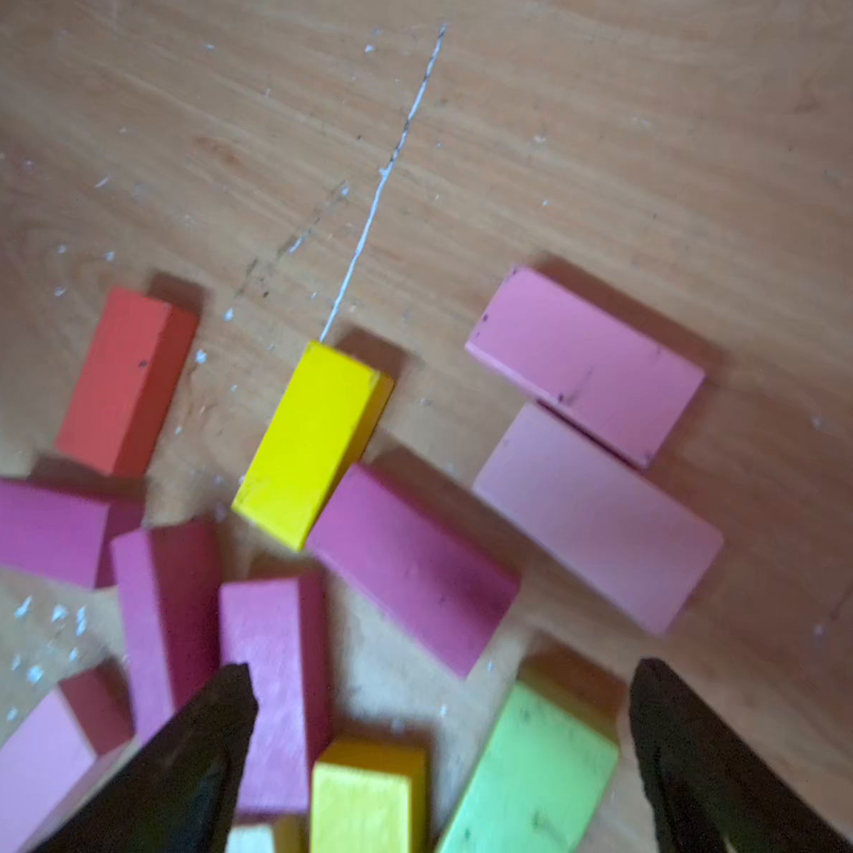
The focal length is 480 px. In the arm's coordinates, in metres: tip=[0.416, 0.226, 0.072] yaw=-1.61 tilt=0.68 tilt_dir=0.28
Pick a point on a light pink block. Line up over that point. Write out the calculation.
Light pink block: pixel (602, 374)
Where the gripper would land: (482, 640)
Error right in the image ≈ 0.035 m
Error up in the image ≈ 0.069 m
Image right, in the arm's axes = (cos(yaw), sin(yaw)) = (cos(-1.61), sin(-1.61)) = (-0.039, -0.999)
Image up, in the arm's axes = (-sin(yaw), cos(yaw)) = (0.999, -0.039)
Move = error right × image right + error up × image up = 0.035 × (-0.039, -0.999) + 0.069 × (0.999, -0.039) = (0.068, -0.038) m
Goal = tip + move = (0.416, 0.226) + (0.068, -0.038) = (0.484, 0.188) m
Distance to move = √(0.068² + (-0.038)²) = 0.078 m
Lined up before the move (within 0.02 m)? 0.078 ≥ 0.02, so no
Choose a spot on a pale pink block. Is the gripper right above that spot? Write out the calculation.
Pale pink block: pixel (602, 519)
Where the gripper would land: (482, 640)
Error right in the image ≈ 0.034 m
Error up in the image ≈ 0.031 m
Image right, in the arm's axes = (cos(yaw), sin(yaw)) = (cos(-1.61), sin(-1.61)) = (-0.039, -0.999)
Image up, in the arm's axes = (-sin(yaw), cos(yaw)) = (0.999, -0.039)
Move = error right × image right + error up × image up = 0.034 × (-0.039, -0.999) + 0.031 × (0.999, -0.039) = (0.030, -0.035) m
Goal = tip + move = (0.416, 0.226) + (0.030, -0.035) = (0.446, 0.191) m
Distance to move = √(0.030² + (-0.035)²) = 0.046 m
Lined up (within 0.02 m)? 0.046 ≥ 0.02, so no
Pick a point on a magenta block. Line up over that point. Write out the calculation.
Magenta block: pixel (270, 611)
Where the gripper would land: (482, 640)
Error right in the image ≈ -0.066 m
Error up in the image ≈ 0.003 m
Image right, in the arm's axes = (cos(yaw), sin(yaw)) = (cos(-1.61), sin(-1.61)) = (-0.039, -0.999)
Image up, in the arm's axes = (-sin(yaw), cos(yaw)) = (0.999, -0.039)
Move = error right × image right + error up × image up = -0.066 × (-0.039, -0.999) + 0.003 × (0.999, -0.039) = (0.006, 0.066) m
Goal = tip + move = (0.416, 0.226) + (0.006, 0.066) = (0.422, 0.292) m
Distance to move = √(0.006² + 0.066²) = 0.066 m
Lined up before the move (within 0.02 m)? 0.066 ≥ 0.02, so no
